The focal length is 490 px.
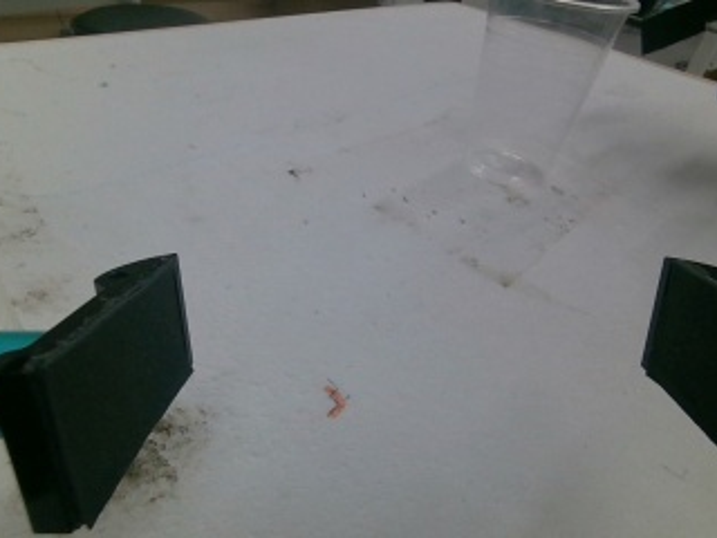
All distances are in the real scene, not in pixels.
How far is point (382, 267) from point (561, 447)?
0.305 ft

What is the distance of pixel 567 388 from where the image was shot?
16.3cm

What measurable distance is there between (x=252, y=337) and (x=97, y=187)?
0.116m

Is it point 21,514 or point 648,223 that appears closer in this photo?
point 21,514

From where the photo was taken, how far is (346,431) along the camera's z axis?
0.141 meters

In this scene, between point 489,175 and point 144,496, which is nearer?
point 144,496

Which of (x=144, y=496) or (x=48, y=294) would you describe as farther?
(x=48, y=294)

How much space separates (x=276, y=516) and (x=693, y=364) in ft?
0.322

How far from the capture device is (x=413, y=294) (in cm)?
19.0

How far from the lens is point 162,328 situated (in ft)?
0.288

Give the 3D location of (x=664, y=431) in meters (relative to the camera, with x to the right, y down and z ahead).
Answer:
(0.099, 0.053, 0.154)

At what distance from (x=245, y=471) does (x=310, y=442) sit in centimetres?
1.9

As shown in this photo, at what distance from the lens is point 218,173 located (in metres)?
0.243

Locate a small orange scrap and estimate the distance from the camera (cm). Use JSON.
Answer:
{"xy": [339, 402], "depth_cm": 14.8}

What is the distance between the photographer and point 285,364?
15.7cm

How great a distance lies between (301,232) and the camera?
0.213 metres

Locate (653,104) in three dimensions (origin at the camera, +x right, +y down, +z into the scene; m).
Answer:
(0.264, -0.147, 0.425)

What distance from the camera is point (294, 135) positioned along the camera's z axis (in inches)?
11.22
